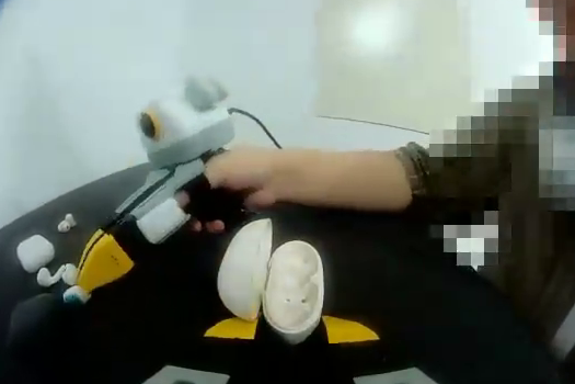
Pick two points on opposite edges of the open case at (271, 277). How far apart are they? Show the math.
Actual size ≈ 5.1 cm
Edges: (226, 254), (323, 303)
Size in pixels = √((323 - 226)² + (303 - 254)²) = 109 px
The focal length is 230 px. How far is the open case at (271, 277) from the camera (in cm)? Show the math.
Depth = focal length × actual size / size in pixels = 230 × 5.1 / 109 = 10.8 cm
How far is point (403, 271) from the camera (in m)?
0.17
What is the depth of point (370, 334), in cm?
8.9
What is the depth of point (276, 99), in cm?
69.0
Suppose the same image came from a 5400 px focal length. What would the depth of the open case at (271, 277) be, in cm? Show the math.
Depth = focal length × actual size / size in pixels = 5400 × 5.1 / 109 = 252.7 cm
